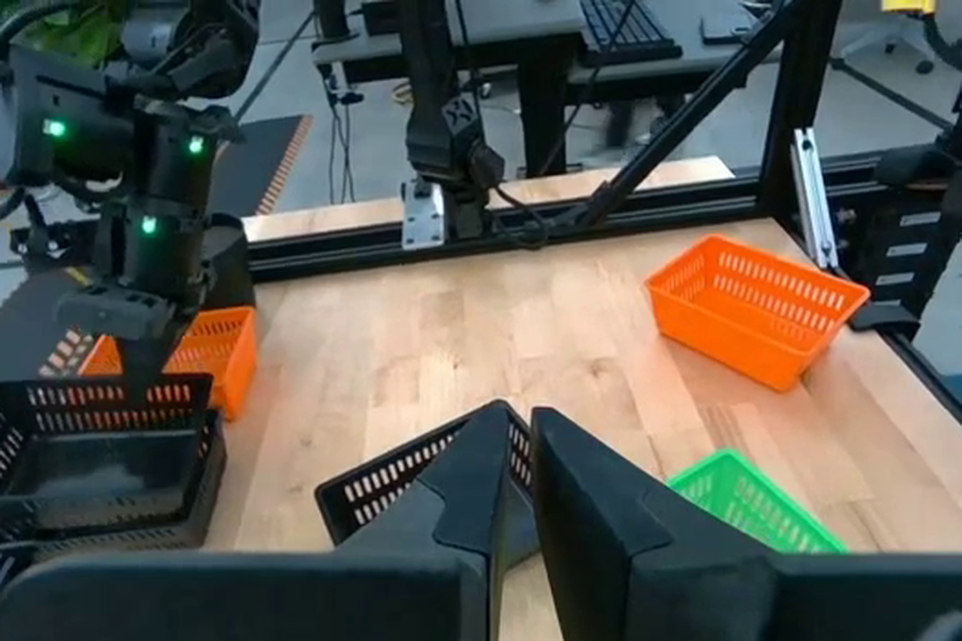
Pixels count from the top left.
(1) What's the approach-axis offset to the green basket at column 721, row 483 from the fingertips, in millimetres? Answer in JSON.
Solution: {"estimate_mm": 243}
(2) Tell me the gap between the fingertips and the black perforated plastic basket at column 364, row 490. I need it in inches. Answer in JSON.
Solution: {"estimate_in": 13.6}
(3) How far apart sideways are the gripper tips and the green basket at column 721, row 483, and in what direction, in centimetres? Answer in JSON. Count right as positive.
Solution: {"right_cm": 16.2}
